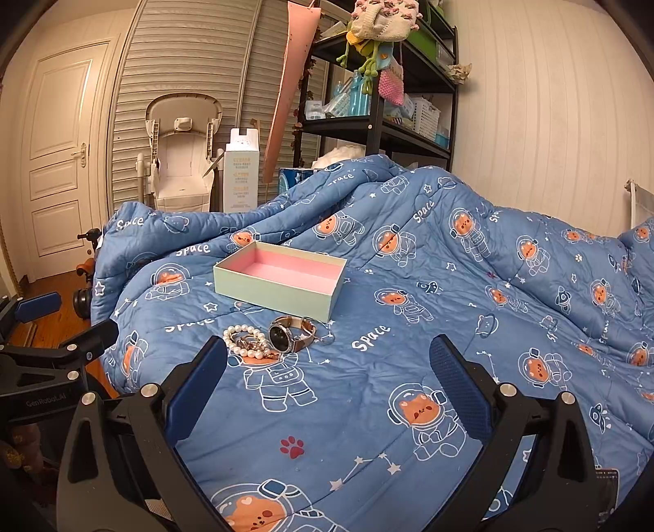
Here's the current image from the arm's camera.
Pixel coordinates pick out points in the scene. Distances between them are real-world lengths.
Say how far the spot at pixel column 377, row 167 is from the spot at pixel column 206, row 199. 100.7 centimetres
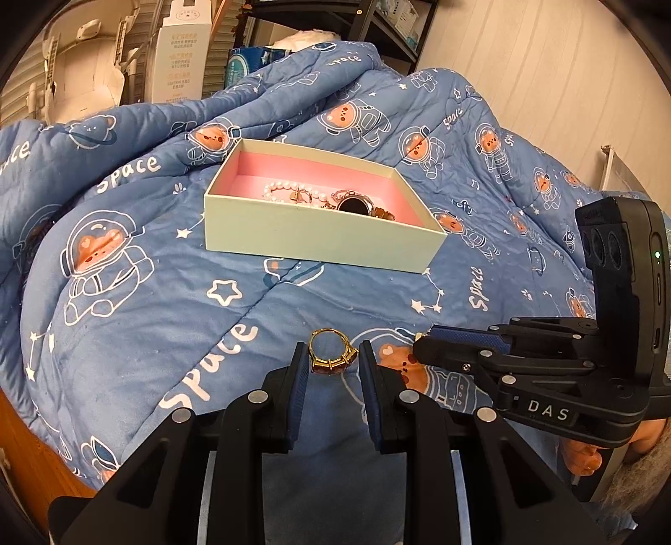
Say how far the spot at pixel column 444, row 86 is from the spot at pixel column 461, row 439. 54.6 centimetres
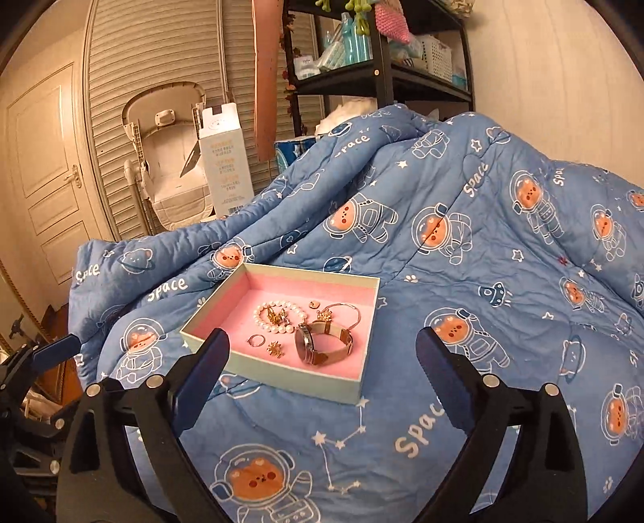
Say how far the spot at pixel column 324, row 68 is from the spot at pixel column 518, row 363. 103.0 centimetres
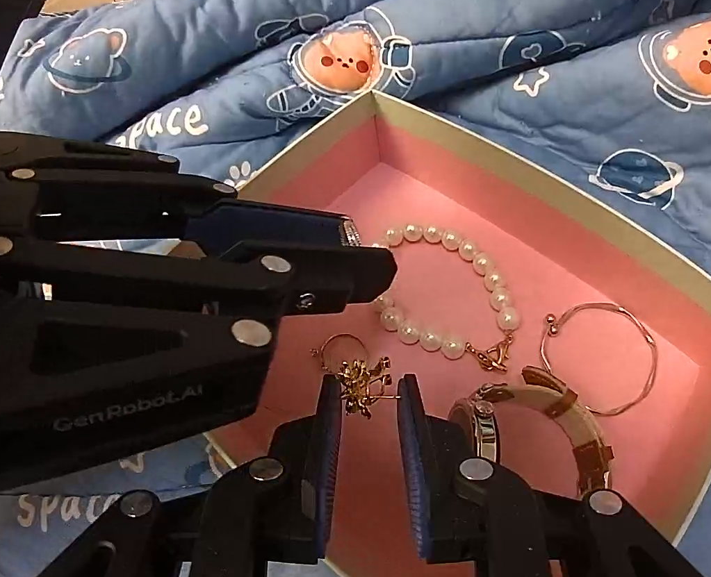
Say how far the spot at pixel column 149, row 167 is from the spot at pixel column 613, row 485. 20.3 centimetres
